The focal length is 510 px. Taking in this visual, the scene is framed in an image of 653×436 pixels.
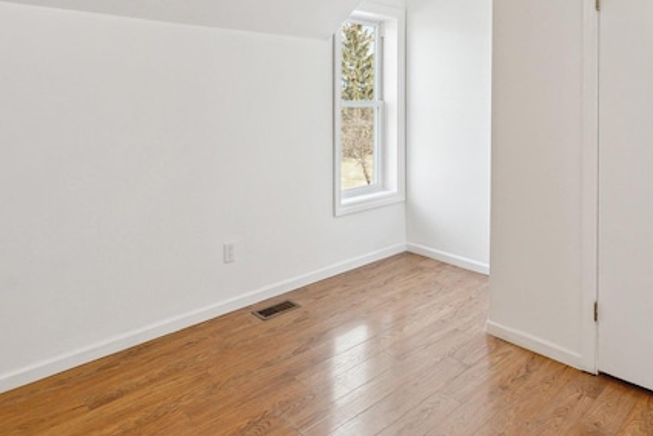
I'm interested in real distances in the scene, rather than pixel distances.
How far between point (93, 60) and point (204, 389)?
1.73 meters

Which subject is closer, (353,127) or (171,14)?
(171,14)

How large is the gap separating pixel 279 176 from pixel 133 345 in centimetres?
143

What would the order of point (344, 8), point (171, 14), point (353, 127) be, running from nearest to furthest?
point (171, 14) → point (344, 8) → point (353, 127)

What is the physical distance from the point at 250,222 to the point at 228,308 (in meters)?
0.58

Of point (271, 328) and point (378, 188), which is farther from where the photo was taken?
point (378, 188)

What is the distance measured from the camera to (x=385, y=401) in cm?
238

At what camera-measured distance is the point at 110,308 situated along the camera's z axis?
2.80m

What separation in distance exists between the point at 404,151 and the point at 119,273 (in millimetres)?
2670

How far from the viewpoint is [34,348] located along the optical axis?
2.54 meters

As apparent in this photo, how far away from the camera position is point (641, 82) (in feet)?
7.48

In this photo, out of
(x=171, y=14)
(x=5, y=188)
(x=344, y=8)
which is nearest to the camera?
(x=5, y=188)

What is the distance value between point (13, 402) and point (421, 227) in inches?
128

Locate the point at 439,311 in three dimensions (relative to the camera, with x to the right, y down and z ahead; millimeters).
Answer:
(736, 609, 3380)

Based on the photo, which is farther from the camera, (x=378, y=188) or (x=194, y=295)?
(x=378, y=188)

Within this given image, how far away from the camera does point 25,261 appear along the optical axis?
246cm

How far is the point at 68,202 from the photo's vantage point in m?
2.58

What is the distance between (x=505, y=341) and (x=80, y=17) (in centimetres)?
285

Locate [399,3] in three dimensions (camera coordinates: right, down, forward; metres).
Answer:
(0.61, -1.80, 4.25)

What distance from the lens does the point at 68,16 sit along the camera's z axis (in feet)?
8.08

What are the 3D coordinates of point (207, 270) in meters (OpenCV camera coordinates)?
(-0.75, 0.33, 3.23)

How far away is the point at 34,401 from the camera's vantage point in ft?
7.81

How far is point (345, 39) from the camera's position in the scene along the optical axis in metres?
4.22
